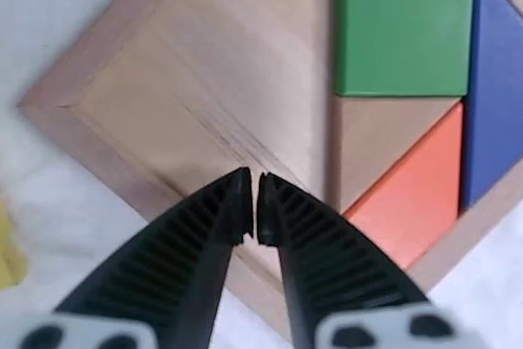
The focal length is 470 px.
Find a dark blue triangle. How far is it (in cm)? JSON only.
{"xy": [514, 89], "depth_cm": 13.0}
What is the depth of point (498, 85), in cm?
12.9
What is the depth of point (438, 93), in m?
0.128
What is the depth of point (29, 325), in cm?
7.4
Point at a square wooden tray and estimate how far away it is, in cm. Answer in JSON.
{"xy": [191, 43], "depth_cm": 12.9}
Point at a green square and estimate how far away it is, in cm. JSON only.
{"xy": [404, 28], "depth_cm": 12.5}
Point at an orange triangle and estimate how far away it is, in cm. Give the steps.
Position in the image: (414, 194)
Endpoints: (401, 158), (456, 217)
Size in the image = √((456 − 401)² + (217 − 158)²) = 81 px
True size ≈ 2.4 cm
Depth = focal length × true size / size in the image = 470 × 2.4 / 81 = 13.9 cm
